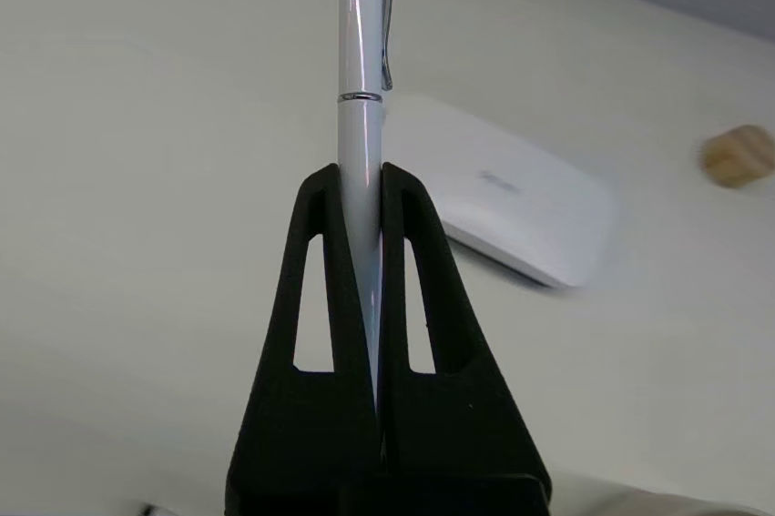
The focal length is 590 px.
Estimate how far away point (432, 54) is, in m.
0.367
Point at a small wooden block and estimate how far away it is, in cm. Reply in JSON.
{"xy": [740, 154], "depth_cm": 34.1}
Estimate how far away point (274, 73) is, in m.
0.350
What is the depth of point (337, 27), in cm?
36.6
